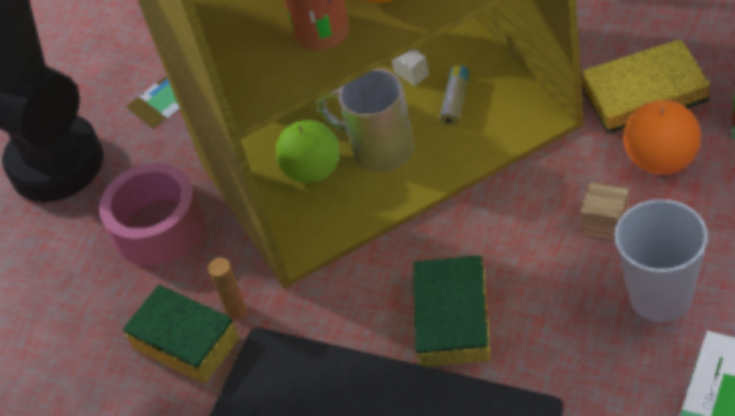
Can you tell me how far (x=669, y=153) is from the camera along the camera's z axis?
4.523ft

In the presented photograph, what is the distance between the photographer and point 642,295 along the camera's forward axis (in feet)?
4.22

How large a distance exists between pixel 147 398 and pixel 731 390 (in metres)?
0.55

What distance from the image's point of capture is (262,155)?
1518 mm

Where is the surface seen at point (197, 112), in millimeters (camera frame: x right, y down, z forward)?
(-164, -92, 1345)

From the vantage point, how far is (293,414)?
1305 mm

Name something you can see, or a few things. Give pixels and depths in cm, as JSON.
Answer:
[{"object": "cylinder", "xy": [228, 289], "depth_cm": 135.9}, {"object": "sponge", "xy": [181, 333], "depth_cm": 135.3}]

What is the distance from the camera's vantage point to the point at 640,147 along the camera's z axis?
1.39 metres

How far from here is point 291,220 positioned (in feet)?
4.77

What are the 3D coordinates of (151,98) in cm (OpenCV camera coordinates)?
(-25.0, -12.7, 161.0)

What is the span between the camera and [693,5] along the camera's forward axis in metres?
1.57

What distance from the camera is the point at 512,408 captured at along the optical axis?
4.179ft
